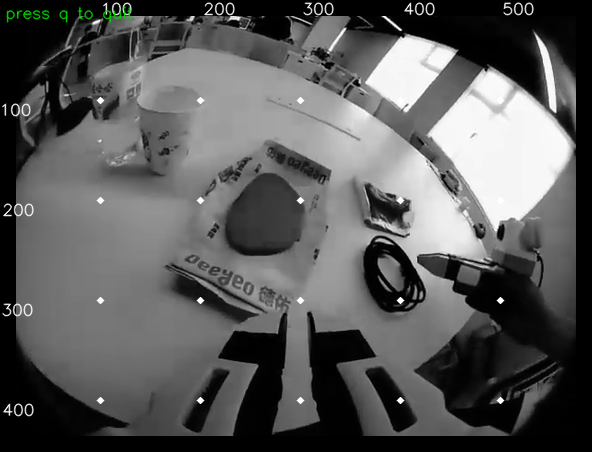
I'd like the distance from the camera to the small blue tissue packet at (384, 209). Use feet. 1.0
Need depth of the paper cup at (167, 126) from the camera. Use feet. 0.4
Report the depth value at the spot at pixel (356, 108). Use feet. 2.9
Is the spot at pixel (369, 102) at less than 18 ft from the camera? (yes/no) yes
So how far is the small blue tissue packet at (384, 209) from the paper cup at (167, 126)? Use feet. 1.1
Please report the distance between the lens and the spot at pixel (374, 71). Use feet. 10.0
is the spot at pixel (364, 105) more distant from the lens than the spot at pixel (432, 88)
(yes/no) yes
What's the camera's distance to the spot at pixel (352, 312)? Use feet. 0.6
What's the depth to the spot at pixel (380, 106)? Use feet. 4.1
